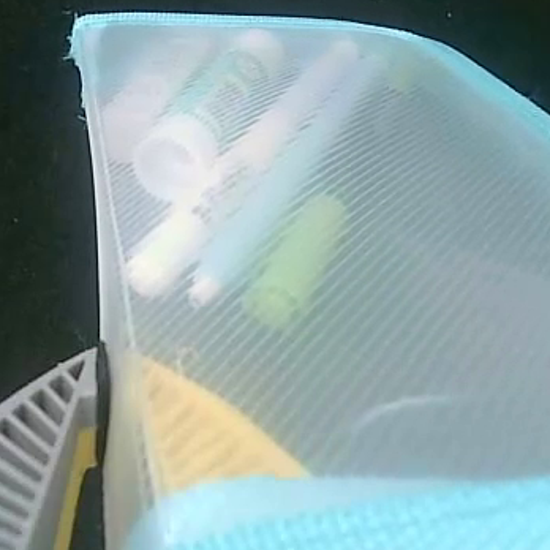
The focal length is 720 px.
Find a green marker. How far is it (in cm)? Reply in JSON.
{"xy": [296, 259], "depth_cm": 22.8}
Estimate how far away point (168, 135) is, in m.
0.240
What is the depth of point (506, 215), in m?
0.241
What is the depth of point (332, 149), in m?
0.251
